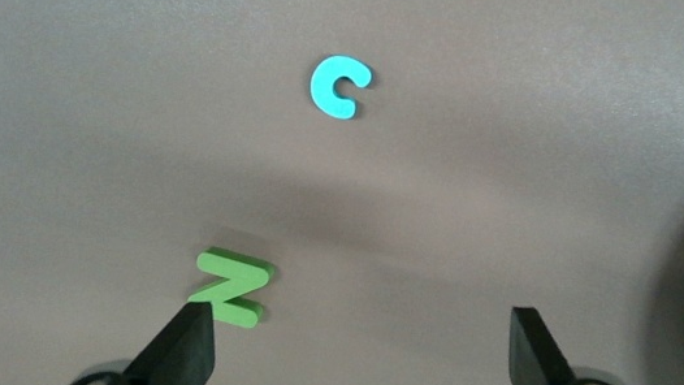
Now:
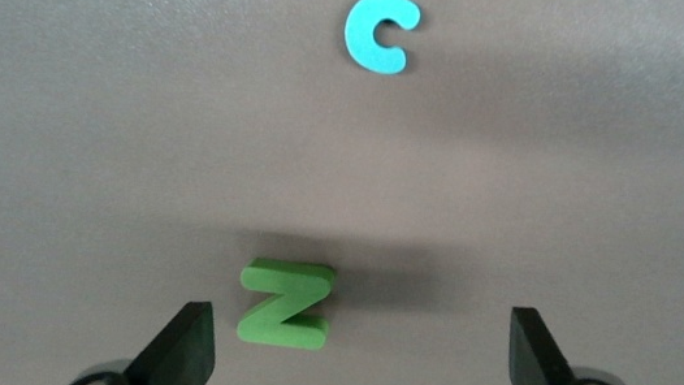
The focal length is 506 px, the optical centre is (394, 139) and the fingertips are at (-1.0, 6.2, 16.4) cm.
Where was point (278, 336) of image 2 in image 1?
[220, 312]
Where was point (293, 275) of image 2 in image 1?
[240, 264]
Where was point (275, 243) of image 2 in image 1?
[229, 236]
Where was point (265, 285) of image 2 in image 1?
[216, 269]
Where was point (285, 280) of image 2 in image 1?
[233, 267]
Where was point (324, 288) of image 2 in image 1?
[264, 278]
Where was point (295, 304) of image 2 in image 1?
[238, 288]
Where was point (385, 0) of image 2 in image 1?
[345, 62]
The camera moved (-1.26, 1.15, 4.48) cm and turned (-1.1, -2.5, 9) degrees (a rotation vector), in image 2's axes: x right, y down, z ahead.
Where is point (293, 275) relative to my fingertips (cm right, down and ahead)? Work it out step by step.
Same point in image 1: (240, 264)
Lens distortion: small
With the camera's turn undone = (240, 264) rotated by (1.1, 2.5, -9) degrees = (285, 273)
Shift in x = 285 − 293 = -8 px, too small to triangulate
Depth ≈ 17.6 cm
Right of the camera = (x − centre x) × depth / focal length = (293 − 394) × 17.6 / 506 = -3.5 cm
Down from the camera = (y − centre y) × depth / focal length = (275 − 139) × 17.6 / 506 = 4.7 cm
Offset = (right, down, depth) − fingertips = (-3.5, 4.7, 17.6) − (-1.0, 6.2, 16.4) = (-2.5, -1.5, 1.2) cm
Would closing now pinch that exact spot? maybe
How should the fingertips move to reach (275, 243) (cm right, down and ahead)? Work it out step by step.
Same point in image 1: (229, 236)
Lens distortion: small
With the camera's turn undone = (229, 236) rotated by (1.1, 2.5, -9) degrees = (270, 247)
Shift in x = 270 − 275 = -5 px, too small to triangulate
Depth ≈ 18.2 cm
Right of the camera = (x − centre x) × depth / focal length = (275 − 394) × 18.2 / 506 = -4.3 cm
Down from the camera = (y − centre y) × depth / focal length = (243 − 139) × 18.2 / 506 = 3.7 cm
Offset = (right, down, depth) − fingertips = (-4.3, 3.7, 18.2) − (-1.0, 6.2, 16.4) = (-3.3, -2.5, 1.8) cm
Would closing now pinch that exact spot? no
